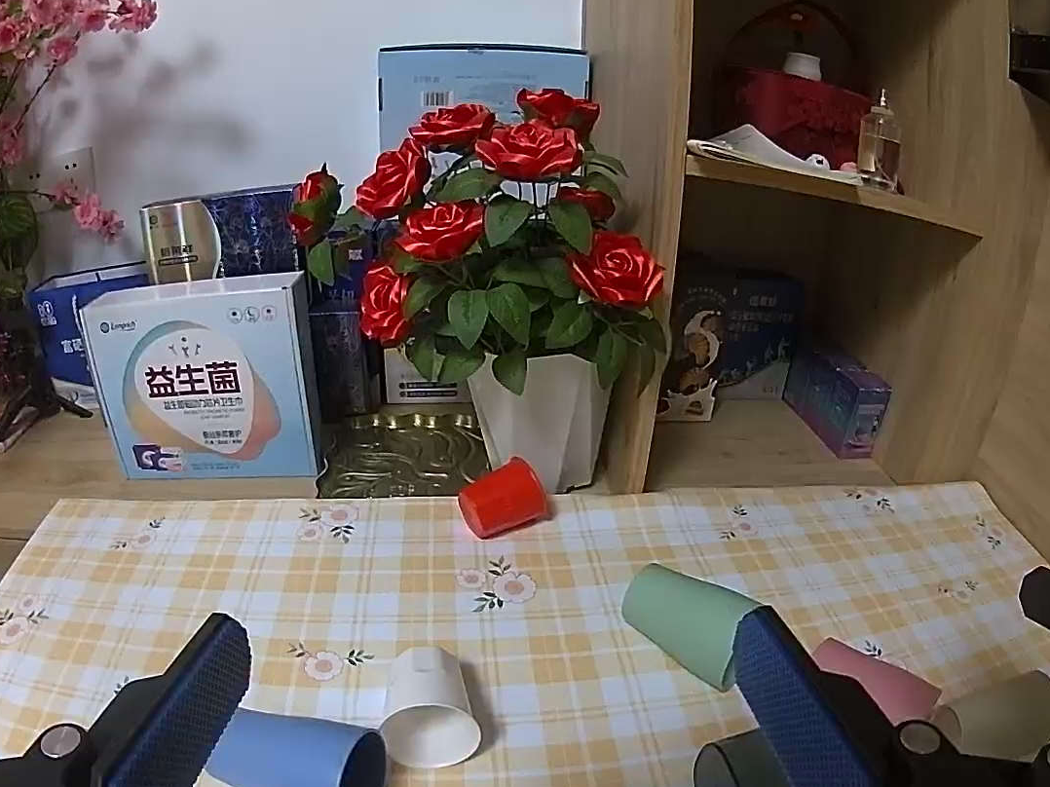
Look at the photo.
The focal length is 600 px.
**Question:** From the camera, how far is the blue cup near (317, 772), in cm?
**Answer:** Approximately 28.1cm.

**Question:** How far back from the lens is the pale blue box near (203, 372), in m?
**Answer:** 0.619m from the camera.

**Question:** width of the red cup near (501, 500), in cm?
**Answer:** Close to 7.9cm.

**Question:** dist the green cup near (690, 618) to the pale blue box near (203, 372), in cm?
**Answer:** It's about 55.4cm.

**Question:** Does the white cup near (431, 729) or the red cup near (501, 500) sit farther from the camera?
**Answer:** the red cup

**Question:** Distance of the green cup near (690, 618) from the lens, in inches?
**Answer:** I'd estimate 15.9in.

